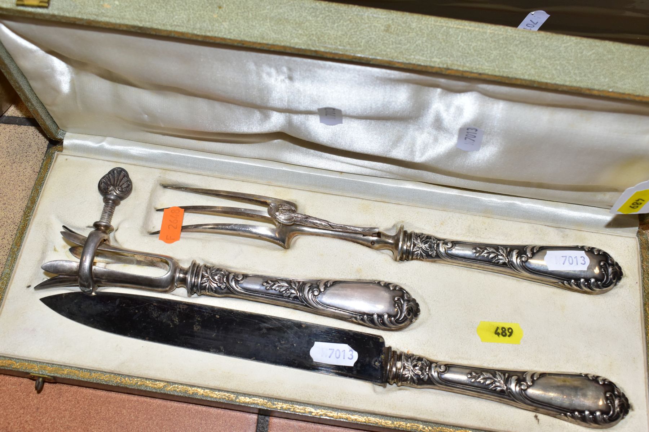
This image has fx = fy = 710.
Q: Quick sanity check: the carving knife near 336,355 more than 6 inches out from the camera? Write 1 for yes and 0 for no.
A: 1
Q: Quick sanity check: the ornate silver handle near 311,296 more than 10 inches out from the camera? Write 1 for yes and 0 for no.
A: 1
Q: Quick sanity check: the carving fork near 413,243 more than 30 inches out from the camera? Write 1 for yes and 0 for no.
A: 0
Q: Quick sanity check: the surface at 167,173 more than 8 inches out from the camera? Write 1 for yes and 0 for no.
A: 1
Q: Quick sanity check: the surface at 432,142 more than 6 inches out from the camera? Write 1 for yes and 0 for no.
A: 1
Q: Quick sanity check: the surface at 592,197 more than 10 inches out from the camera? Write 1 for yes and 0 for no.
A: 1
